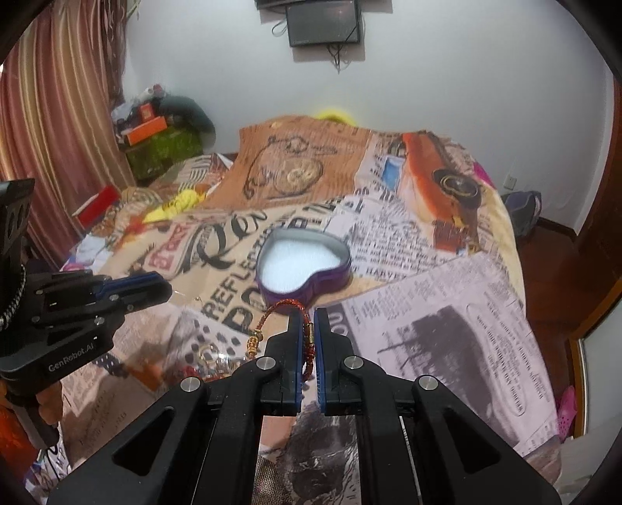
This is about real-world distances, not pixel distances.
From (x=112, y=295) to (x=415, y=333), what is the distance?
248 millimetres

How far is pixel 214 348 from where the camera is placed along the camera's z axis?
20.3 centimetres

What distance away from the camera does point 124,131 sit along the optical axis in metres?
1.191

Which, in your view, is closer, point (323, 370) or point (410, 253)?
point (323, 370)

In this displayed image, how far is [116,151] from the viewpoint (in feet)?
4.197

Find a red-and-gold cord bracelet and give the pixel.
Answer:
(307,342)

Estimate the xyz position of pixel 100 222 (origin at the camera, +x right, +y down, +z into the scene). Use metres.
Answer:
(-0.901, -0.157, 0.783)

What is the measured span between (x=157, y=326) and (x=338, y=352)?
0.727 feet

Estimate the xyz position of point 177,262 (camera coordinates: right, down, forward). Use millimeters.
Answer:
(-180, 8, 313)

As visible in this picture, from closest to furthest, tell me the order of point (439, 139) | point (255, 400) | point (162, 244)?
point (255, 400)
point (162, 244)
point (439, 139)

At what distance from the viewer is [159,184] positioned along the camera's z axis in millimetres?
1015

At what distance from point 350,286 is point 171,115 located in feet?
5.445

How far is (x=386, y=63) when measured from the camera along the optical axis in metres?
0.925

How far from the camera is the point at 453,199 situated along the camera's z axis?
50.3 cm

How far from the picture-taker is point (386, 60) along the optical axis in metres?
0.911

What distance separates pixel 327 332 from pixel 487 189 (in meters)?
0.649

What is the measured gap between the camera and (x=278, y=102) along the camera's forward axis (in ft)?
4.226

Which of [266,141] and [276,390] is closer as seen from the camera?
[276,390]
